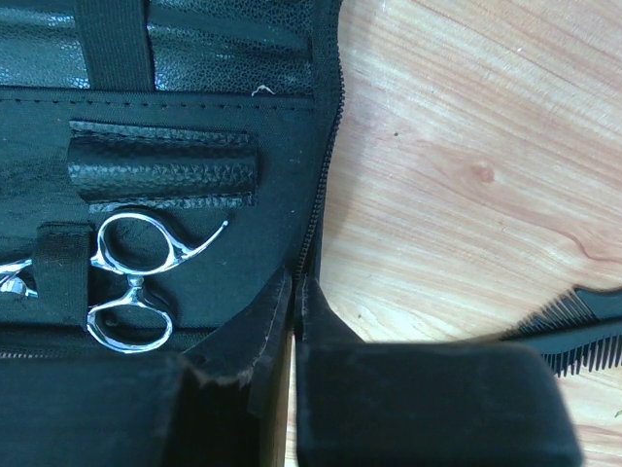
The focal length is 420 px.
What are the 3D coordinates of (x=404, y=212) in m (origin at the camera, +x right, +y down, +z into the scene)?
(0.033, -0.007, 0.147)

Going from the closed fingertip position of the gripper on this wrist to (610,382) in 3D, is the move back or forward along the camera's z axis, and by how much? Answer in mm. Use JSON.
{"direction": "forward", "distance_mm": 44}

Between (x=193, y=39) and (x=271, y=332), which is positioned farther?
(x=193, y=39)

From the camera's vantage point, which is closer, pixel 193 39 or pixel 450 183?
pixel 193 39

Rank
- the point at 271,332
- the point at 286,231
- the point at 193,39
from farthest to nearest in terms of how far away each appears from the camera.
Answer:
the point at 286,231
the point at 193,39
the point at 271,332

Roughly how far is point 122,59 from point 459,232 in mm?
123

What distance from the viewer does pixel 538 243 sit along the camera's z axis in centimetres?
15.6

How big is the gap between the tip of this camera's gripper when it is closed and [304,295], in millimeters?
34

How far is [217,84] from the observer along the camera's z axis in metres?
0.122

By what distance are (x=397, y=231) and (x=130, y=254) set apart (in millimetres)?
94

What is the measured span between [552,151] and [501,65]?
0.036m

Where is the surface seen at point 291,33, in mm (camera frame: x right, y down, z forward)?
(-6, -56, 116)

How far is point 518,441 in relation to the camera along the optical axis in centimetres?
3.0

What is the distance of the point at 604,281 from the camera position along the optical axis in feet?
0.543

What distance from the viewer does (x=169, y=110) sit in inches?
4.88

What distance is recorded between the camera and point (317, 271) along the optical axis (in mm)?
153

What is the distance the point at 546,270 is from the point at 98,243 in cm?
16.5

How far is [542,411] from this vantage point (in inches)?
1.23

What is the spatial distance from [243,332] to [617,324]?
164 mm

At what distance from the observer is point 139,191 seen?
130 mm

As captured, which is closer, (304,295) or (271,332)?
(271,332)

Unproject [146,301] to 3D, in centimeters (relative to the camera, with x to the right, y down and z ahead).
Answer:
(-5.9, 2.4, 14.9)

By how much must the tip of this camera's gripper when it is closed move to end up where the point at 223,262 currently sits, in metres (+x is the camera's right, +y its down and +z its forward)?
(-0.025, -0.007, -0.002)

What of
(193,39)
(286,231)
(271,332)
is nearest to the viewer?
(271,332)

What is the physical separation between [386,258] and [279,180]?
5.1 cm

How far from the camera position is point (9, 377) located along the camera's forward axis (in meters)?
0.033

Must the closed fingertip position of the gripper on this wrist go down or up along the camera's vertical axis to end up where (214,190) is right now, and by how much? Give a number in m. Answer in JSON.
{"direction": "up", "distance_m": 0.031}
